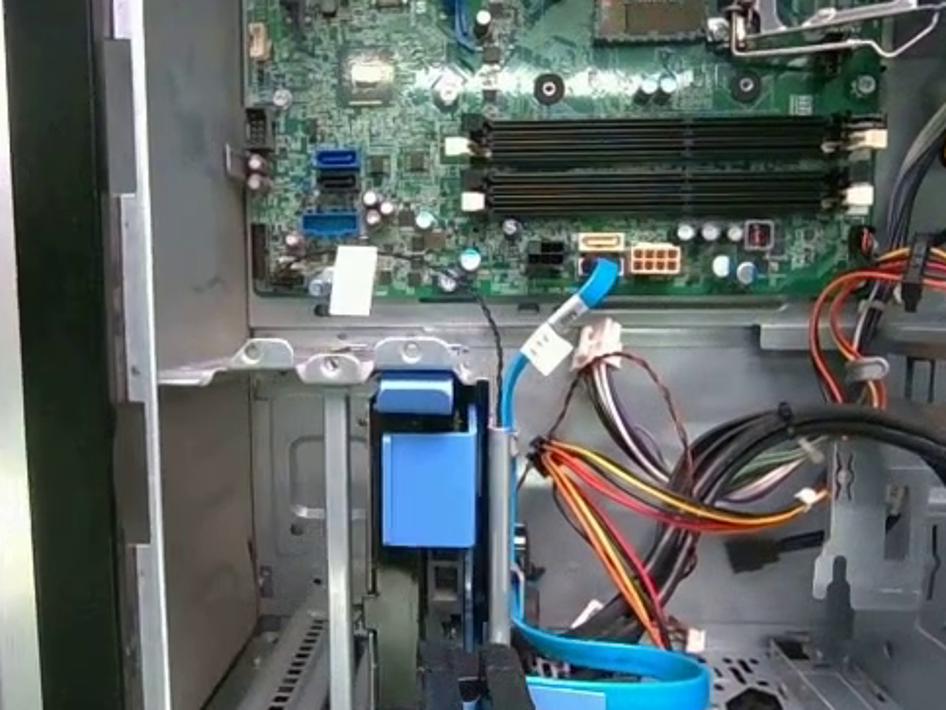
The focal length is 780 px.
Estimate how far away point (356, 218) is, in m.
0.30
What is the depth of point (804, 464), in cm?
31.8
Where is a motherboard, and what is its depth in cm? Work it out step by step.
Position in the image: (505, 96)
Endpoints: (249, 101), (880, 101)
Apparent size = 880 - 249 = 631 px
Physical size: about 24.2 cm
Depth = focal length * physical size / apparent size = 780 * 24.2 / 631 = 29.9 cm
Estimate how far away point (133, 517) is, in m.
0.17
